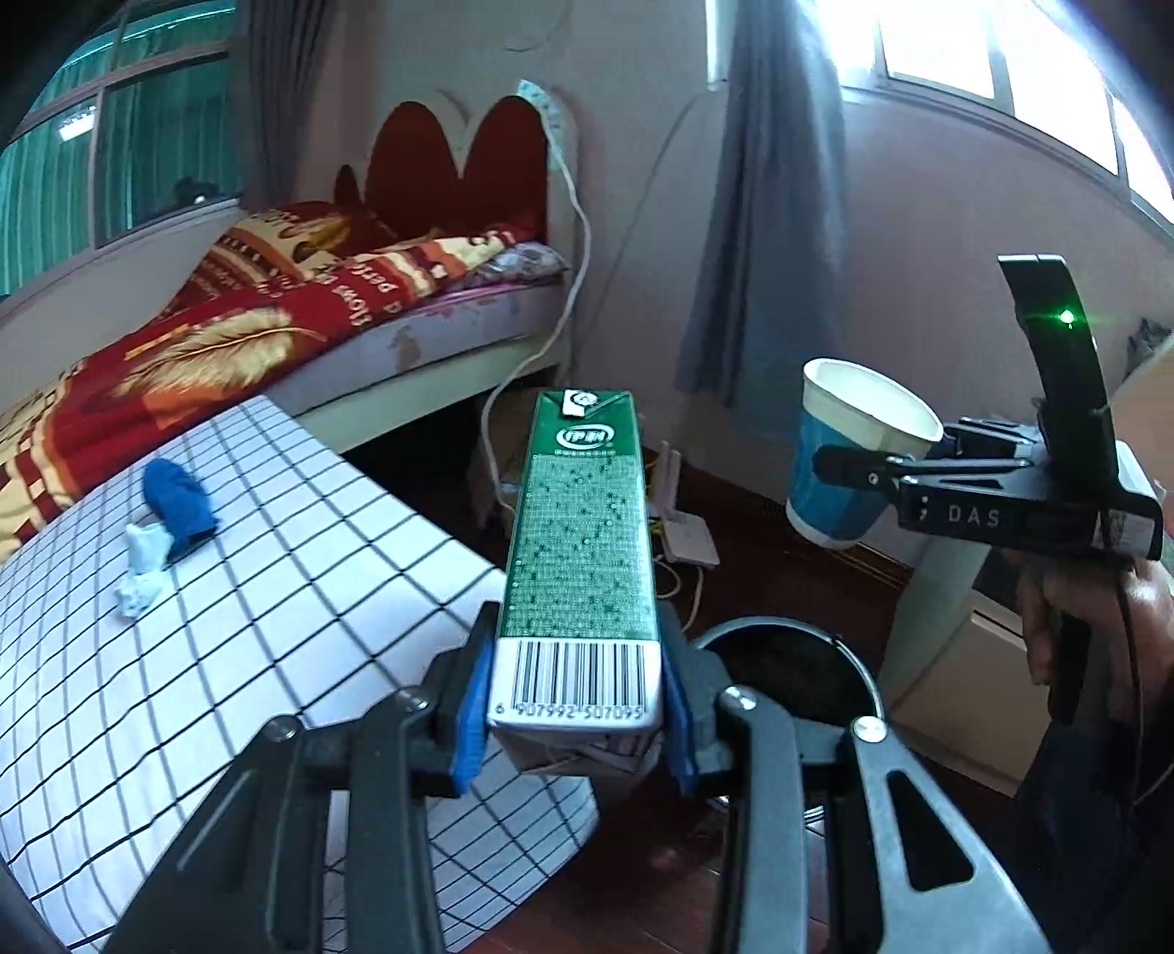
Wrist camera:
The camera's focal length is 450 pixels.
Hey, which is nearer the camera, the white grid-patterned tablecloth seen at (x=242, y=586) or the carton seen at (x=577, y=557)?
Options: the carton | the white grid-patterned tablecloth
the carton
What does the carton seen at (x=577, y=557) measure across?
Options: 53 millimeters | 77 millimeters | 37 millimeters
37 millimeters
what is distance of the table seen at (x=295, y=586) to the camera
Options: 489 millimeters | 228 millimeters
228 millimeters
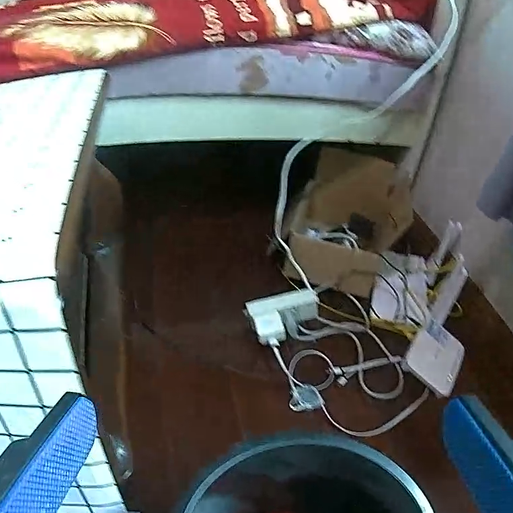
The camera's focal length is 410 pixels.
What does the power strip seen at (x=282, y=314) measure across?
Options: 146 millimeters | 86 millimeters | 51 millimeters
86 millimeters
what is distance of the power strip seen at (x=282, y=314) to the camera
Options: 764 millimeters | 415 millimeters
764 millimeters
